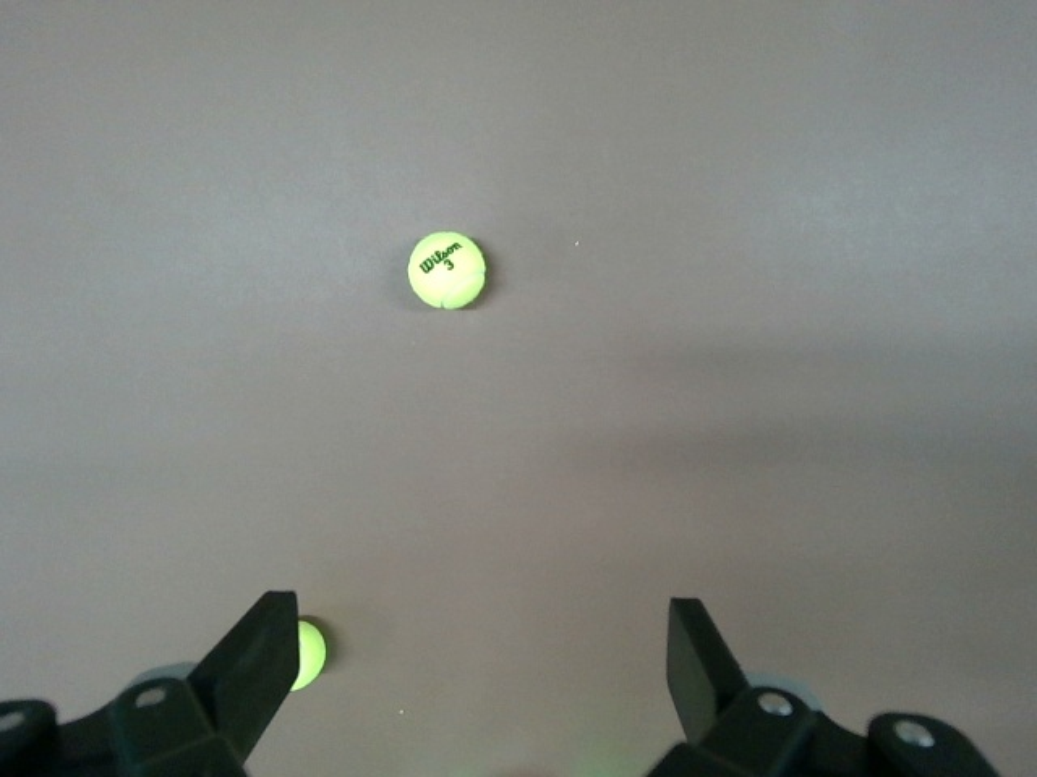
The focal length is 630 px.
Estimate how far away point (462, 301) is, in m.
0.562
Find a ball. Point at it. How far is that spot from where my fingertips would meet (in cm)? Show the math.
Where the fingertips would meet: pixel (484, 632), depth ≈ 16.4 cm
Ball: pixel (448, 266), depth ≈ 53.9 cm
Ahead = object depth − fingertip depth = 53.9 − 16.4 = 37.5 cm
Right of the fingertips ≈ -5.5 cm
Down from the fingertips ≈ -17.3 cm
Distance = √(ahead² + right² + down²) = √(37.5² + (-5.5)² + (-17.3)²) = 41.7 cm
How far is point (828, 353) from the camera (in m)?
0.609
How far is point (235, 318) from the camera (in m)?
0.611
